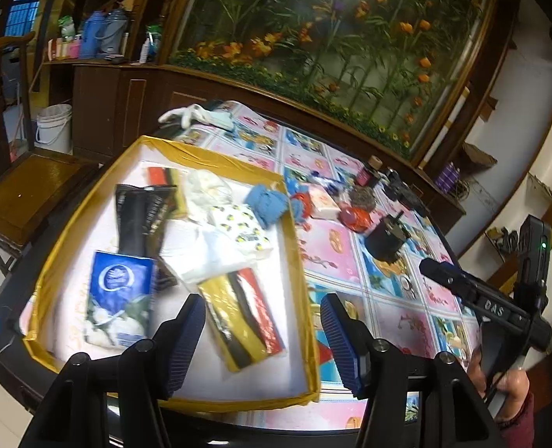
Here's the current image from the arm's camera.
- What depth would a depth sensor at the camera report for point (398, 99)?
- roughly 129.7 centimeters
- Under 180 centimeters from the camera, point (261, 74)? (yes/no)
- yes
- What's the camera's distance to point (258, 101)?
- roughly 127.2 centimeters
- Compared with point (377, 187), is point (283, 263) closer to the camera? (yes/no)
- yes
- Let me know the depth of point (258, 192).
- roughly 31.4 centimeters
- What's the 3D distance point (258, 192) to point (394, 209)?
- roughly 45.6 centimeters
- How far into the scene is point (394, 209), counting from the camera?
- roughly 60.8 centimeters
